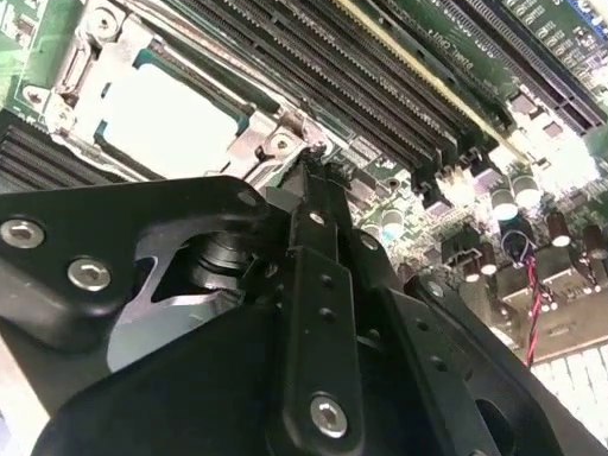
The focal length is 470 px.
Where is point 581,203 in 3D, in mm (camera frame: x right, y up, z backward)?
(101, 9, -175)

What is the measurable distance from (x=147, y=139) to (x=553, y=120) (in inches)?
5.43

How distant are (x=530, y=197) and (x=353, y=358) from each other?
4.65 inches

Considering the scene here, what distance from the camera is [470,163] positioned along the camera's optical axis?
0.153 meters

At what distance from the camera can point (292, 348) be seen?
0.072 meters

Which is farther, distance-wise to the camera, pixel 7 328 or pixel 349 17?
pixel 349 17

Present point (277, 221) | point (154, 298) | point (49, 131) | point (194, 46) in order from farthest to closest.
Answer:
point (49, 131) > point (194, 46) > point (277, 221) > point (154, 298)

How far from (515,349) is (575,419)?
11.3 centimetres

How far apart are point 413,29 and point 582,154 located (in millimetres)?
74

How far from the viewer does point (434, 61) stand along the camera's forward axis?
13.7 centimetres

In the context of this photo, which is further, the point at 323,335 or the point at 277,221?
the point at 277,221

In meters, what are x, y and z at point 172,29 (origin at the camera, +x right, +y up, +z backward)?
(-0.041, 0.062, -0.142)

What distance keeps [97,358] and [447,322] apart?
0.073 metres

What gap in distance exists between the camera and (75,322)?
65 millimetres

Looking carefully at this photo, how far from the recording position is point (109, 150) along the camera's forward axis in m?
0.180

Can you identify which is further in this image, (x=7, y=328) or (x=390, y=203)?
(x=390, y=203)

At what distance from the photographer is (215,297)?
111mm

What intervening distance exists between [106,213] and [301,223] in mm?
48

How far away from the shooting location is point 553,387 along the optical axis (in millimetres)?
180

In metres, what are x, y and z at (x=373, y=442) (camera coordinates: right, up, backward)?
(0.010, -0.031, -0.071)

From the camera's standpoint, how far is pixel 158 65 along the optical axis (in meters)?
0.148

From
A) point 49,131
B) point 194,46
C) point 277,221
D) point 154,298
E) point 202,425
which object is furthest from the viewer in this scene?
point 49,131

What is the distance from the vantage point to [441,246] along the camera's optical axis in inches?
7.93
